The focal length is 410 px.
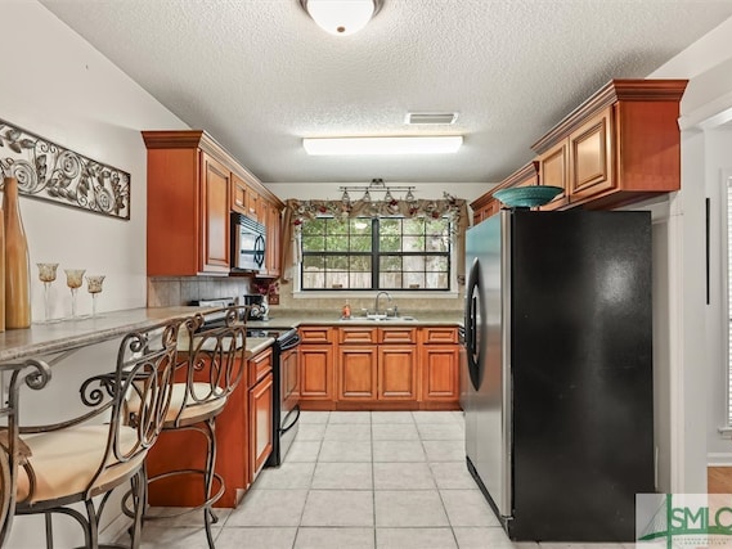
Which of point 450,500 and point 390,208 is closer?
point 450,500

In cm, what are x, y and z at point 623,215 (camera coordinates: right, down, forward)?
(135, -31, 218)

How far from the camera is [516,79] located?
94.7 inches

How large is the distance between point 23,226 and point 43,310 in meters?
0.36

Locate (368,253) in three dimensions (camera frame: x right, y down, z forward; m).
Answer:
(0.03, -0.26, 5.08)

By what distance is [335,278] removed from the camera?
5.08 m

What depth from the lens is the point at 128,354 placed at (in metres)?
2.16

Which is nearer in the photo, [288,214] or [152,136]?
[152,136]

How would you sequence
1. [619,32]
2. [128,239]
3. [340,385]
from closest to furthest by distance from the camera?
1. [619,32]
2. [128,239]
3. [340,385]

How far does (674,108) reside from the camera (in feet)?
6.85

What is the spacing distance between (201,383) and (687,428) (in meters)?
2.54

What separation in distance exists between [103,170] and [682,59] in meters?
3.08

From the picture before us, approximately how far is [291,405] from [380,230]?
250 centimetres

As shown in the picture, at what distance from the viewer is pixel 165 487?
2.40 metres

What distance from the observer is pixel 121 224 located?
2282 millimetres

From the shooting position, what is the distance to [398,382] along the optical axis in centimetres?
427

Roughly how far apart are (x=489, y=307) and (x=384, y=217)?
2.92m

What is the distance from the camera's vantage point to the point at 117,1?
1.72 meters

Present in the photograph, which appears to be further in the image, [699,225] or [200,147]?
[200,147]

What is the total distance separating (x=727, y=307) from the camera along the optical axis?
10.0 ft

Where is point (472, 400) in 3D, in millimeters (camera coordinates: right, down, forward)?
(697, 824, 2692)

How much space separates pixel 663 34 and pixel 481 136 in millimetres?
1443

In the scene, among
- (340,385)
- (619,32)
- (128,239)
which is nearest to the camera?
(619,32)
